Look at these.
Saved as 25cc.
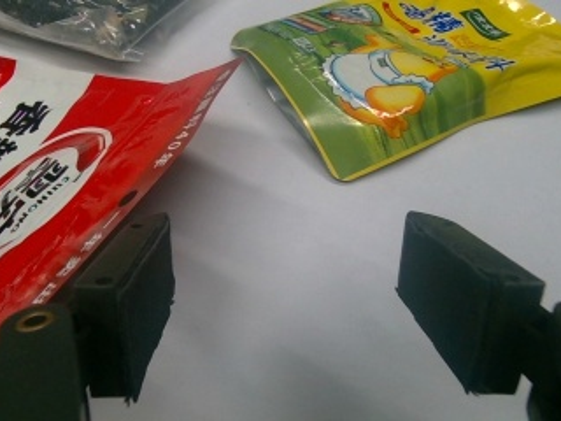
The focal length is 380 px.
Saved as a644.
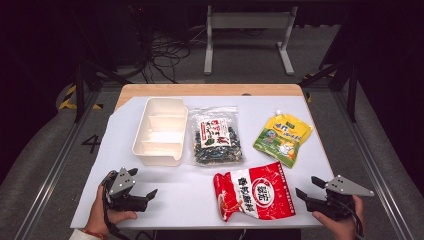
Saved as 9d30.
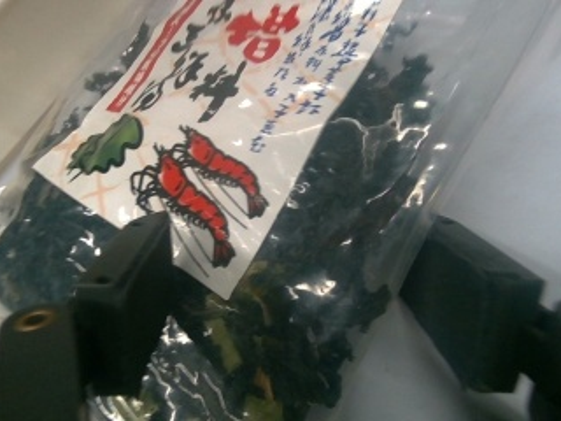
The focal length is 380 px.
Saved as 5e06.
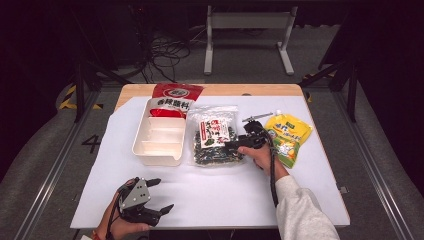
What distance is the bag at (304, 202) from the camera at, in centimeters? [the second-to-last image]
Approximately 9.4cm
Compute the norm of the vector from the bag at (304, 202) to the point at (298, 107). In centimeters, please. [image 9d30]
Approximately 2.8cm
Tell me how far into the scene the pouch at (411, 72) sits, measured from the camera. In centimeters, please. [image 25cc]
Approximately 20.2cm
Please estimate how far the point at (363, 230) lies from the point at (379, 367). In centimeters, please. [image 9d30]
Approximately 3.7cm
